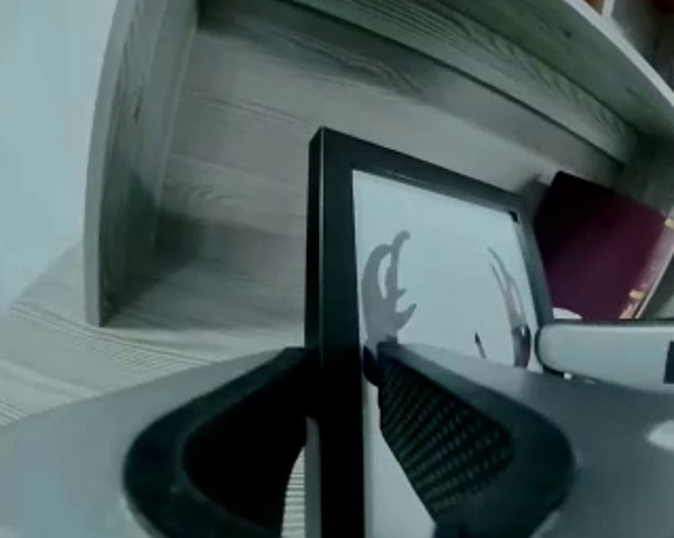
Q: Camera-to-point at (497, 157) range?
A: 339 mm.
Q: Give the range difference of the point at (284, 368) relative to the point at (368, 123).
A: -198 mm.
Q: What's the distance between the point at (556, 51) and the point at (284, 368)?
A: 356 mm.
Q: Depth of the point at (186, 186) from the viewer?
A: 293 mm.
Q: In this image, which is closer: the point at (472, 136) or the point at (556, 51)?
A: The point at (556, 51).
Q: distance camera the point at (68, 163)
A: 256 mm.
